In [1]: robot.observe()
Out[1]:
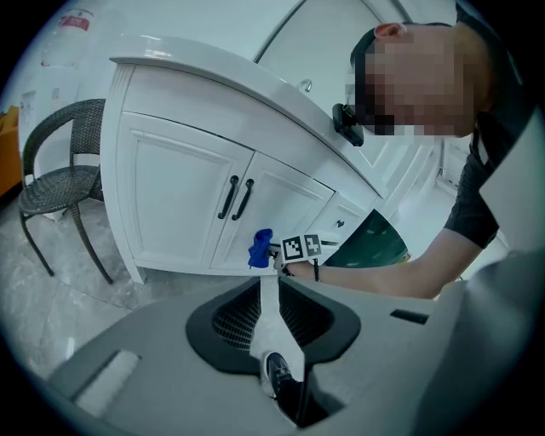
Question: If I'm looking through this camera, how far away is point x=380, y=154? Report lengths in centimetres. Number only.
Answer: 119.5

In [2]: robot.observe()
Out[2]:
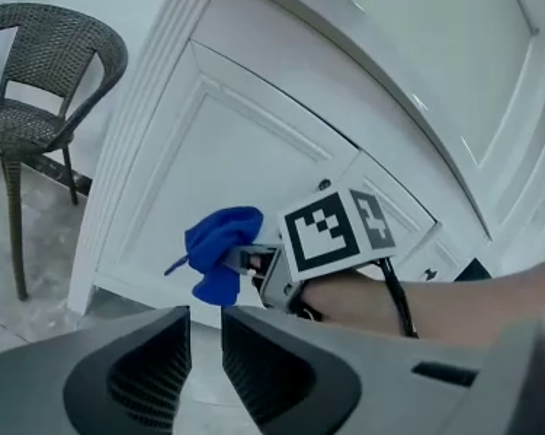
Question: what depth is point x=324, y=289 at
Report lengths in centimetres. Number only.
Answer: 18.9

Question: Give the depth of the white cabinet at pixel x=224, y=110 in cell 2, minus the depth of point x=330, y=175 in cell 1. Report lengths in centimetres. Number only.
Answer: -9.5

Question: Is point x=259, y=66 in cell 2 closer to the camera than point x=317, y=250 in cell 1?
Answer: yes

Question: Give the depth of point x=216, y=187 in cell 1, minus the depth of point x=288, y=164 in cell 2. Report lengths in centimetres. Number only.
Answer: -4.3

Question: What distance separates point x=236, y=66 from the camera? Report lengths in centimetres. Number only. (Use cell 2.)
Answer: 23.6

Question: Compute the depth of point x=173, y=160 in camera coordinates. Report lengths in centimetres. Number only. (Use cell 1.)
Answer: 21.9

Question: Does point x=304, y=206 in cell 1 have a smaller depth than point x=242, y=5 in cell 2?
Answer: no

